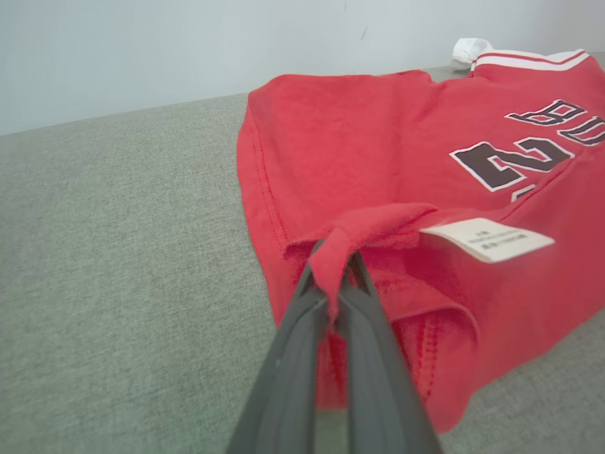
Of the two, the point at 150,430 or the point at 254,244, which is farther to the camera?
the point at 254,244

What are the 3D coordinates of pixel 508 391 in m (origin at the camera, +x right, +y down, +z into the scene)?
(0.084, 0.068, 0.114)

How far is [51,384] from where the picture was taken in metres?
0.12

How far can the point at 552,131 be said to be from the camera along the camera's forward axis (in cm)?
22.4

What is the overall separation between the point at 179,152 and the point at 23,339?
140mm

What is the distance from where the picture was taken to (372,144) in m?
0.21

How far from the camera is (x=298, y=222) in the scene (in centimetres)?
16.3

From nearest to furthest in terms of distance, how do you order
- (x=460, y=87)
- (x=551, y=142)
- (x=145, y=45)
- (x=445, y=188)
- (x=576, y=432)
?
1. (x=576, y=432)
2. (x=445, y=188)
3. (x=551, y=142)
4. (x=460, y=87)
5. (x=145, y=45)

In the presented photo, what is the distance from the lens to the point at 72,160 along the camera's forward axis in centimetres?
22.8

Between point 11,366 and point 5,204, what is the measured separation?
11.7cm

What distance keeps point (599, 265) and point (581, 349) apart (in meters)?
0.05

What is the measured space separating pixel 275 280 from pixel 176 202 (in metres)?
0.09

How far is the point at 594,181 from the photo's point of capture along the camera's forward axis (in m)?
0.17

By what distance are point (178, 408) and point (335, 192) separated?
12.7cm

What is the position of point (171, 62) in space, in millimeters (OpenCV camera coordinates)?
(-168, -212, 412)

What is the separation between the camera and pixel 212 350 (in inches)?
5.00

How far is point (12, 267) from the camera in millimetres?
159

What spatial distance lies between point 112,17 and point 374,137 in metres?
0.35

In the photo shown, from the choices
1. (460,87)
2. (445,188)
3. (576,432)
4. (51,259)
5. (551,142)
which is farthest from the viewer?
(460,87)

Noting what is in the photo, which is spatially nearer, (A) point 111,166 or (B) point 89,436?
(B) point 89,436

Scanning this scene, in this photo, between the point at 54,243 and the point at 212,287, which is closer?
the point at 212,287

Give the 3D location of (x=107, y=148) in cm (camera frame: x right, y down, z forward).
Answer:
(-14.3, -5.8, 23.7)

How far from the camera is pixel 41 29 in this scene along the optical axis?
0.35 meters
